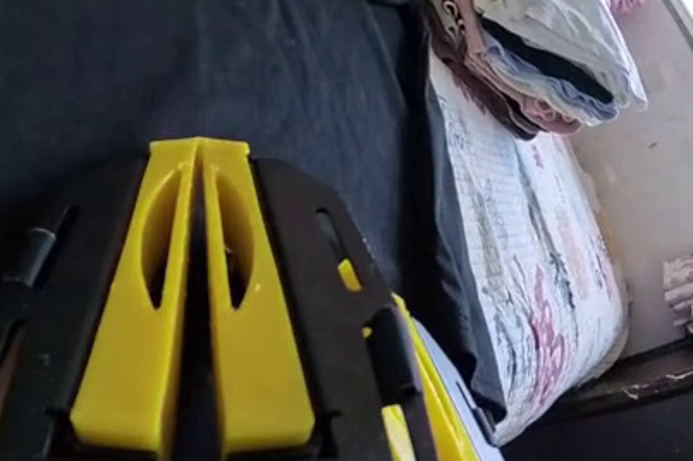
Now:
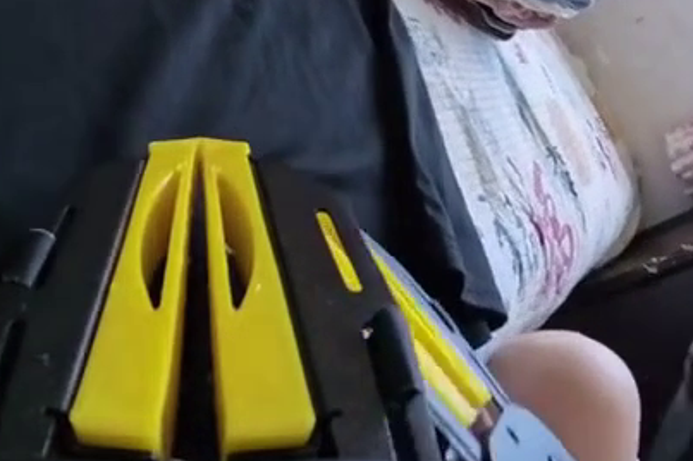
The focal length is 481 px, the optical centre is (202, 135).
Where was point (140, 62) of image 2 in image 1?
[174, 65]
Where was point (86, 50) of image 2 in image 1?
[121, 38]
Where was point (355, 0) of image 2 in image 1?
[392, 64]
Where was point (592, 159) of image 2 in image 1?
[590, 274]
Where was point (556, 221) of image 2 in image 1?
[551, 329]
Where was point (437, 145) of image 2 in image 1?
[458, 224]
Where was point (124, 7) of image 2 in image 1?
[168, 7]
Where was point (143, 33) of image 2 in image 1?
[182, 37]
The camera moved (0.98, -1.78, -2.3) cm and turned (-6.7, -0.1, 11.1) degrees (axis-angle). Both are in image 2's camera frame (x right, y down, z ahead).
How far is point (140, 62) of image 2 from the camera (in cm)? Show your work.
In image 1: (174, 65)
Lens distortion: small
With the camera's turn undone = (174, 65) rotated by (6.7, 0.1, -11.1) degrees = (155, 14)
Disparity in y = 14 - 62 = -48 px
Pixels from centre = 14 - 135 = -121 px
Depth = (focal length · move down - pixels from centre · move ahead) / disparity = (481 · (-1.78) - (-121) · (-2.3)) / (-48) = (-856.18 - 278.3) / (-48) = -1134.48 / (-48) = 23.6 cm
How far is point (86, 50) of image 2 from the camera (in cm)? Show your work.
In image 1: (121, 38)
Lens distortion: small
With the camera's turn undone = (121, 38) rotated by (6.7, 0.1, -11.1) degrees = (96, -4)
Disparity in y = -4 - 50 = -54 px
Pixels from centre = -4 - 135 = -139 px
Depth = (focal length · move down - pixels from centre · move ahead) / disparity = (481 · (-1.78) - (-139) · (-2.3)) / (-54) = (-856.18 - 319.7) / (-54) = -1175.88 / (-54) = 21.8 cm
